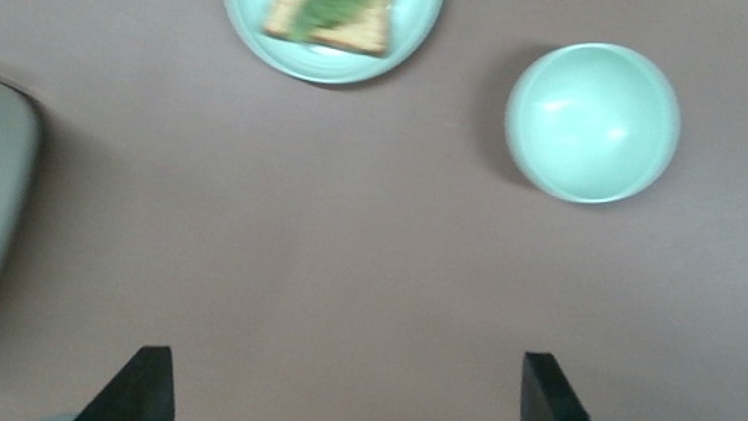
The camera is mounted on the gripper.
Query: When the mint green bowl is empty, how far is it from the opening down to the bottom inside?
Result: 1.7 in.
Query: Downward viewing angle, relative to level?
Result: 83 degrees.
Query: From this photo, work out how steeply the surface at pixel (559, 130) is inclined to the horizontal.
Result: 5 degrees.
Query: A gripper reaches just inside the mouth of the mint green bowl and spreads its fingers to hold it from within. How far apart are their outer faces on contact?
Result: 5.0 in.
